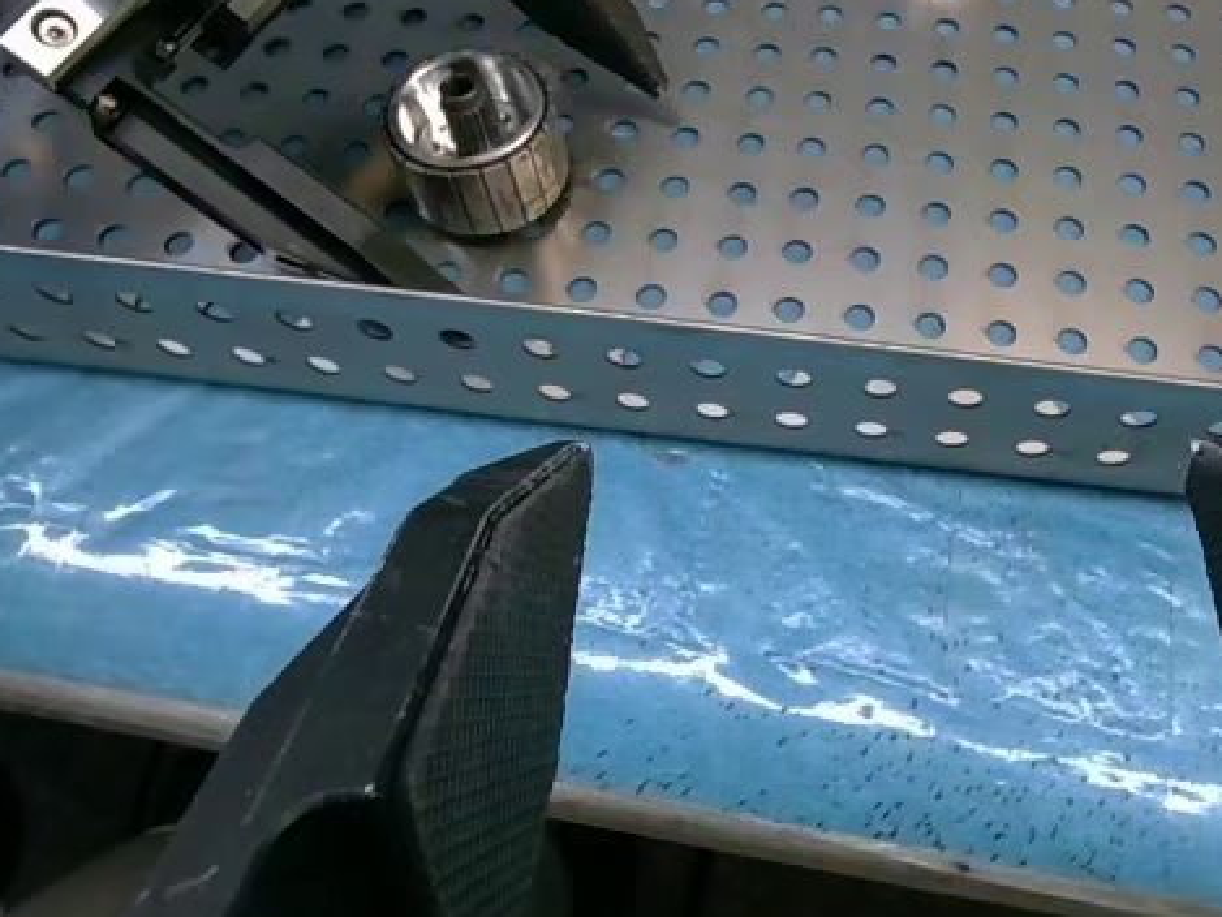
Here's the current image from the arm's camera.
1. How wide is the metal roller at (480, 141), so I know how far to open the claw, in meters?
0.034 m.
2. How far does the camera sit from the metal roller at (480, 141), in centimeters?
20.5 cm.
